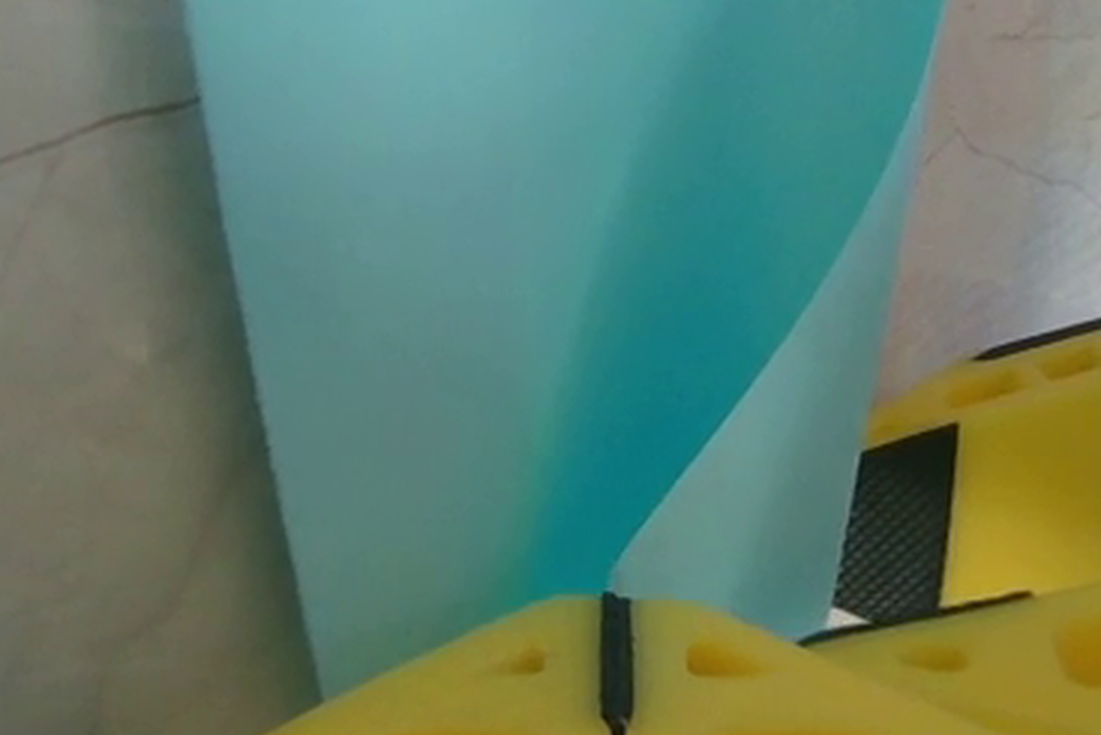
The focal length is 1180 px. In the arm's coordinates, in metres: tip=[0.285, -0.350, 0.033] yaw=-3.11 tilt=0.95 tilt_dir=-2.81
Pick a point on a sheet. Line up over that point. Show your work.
Sheet: pixel (571, 250)
Spot straight below the gripper: (619, 665)
Gap right in the picture ≈ 0.009 m (measured parallel to the ground, though from here the point appears left of the landing spot)
Gap up in the picture ≈ 0.030 m
Picture right, in the arm's axes = (cos(yaw), sin(yaw)) = (cos(-3.11), sin(-3.11)) = (-1.000, -0.032)
Picture up, in the arm's axes = (-sin(yaw), cos(yaw)) = (0.032, -1.000)
Move = gap right · picture right + gap up · picture up = 0.009 · (-1.000, -0.032) + 0.030 · (0.032, -1.000) = (-0.008, -0.030) m
New position = tip + move = (0.285, -0.350) + (-0.008, -0.030) = (0.277, -0.380) m
Distance to move = √((-0.008)² + (-0.030)²) = 0.031 m
Already lined up (within 0.02 m)? 0.031 ≥ 0.02, so no
